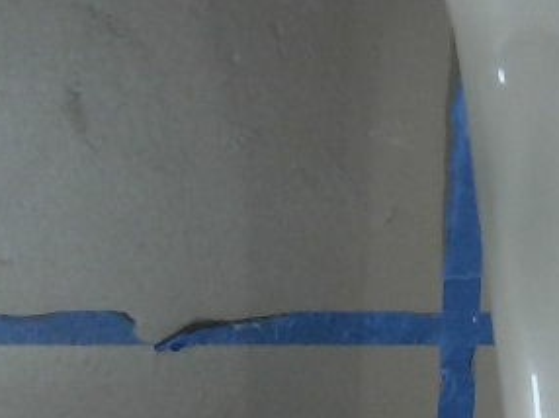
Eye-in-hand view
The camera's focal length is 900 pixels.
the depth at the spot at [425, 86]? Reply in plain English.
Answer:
Roughly 21.0 centimeters.
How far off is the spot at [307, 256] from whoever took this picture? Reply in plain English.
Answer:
Maybe 23.1 centimeters.
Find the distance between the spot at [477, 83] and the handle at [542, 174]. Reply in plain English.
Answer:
roughly 2.0 centimeters
